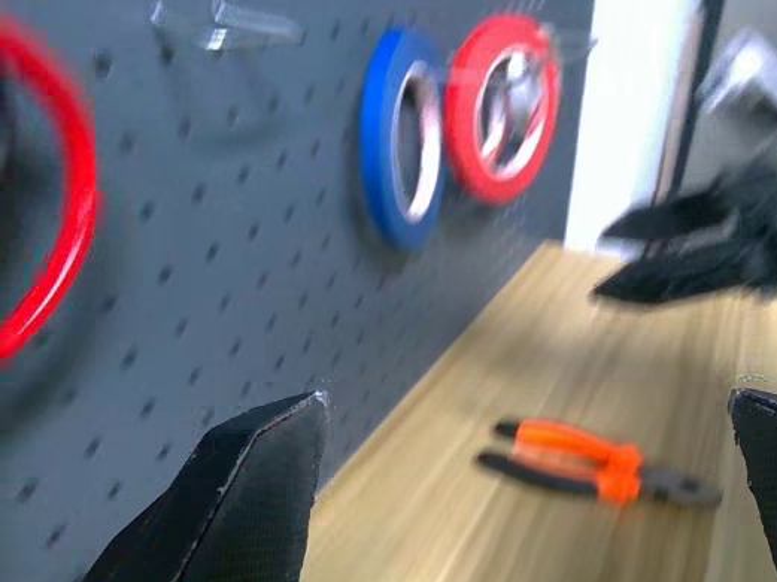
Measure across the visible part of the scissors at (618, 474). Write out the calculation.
Actual span ~ 13.7 cm
Edge pixels: (513, 444), (718, 503)
Span in pixels = sqrt((718 - 513)**2 + (503 - 444)**2) = 213 px
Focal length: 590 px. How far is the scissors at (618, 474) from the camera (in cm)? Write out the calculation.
Distance from the camera = focal length * actual span / span in pixels = 590 * 13.7 / 213 = 37.9 cm
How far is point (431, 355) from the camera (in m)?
0.475
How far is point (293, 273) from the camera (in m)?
0.290
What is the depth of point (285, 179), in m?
0.267
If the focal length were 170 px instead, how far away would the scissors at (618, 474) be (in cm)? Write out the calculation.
Distance from the camera = focal length * actual span / span in pixels = 170 * 13.7 / 213 = 10.9 cm
